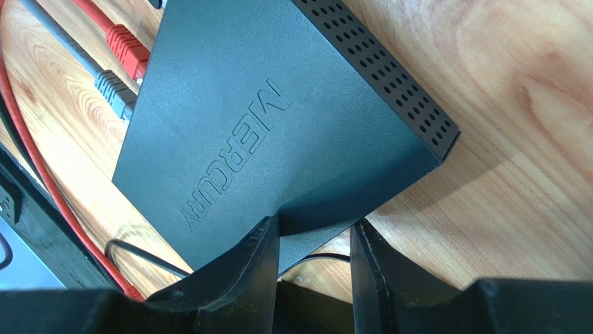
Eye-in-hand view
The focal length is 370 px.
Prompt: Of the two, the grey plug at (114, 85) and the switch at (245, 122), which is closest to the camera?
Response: switch

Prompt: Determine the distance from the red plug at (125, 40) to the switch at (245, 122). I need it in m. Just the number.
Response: 0.080

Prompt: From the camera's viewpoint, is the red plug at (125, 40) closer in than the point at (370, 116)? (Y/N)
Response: N.

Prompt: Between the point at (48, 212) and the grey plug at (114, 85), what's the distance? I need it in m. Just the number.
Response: 0.270

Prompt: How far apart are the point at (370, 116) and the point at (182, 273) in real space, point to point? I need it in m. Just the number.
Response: 0.221

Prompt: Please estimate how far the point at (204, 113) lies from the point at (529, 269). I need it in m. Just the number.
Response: 0.132

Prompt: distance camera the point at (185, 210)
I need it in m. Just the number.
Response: 0.183

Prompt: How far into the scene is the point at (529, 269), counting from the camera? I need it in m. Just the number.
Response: 0.125

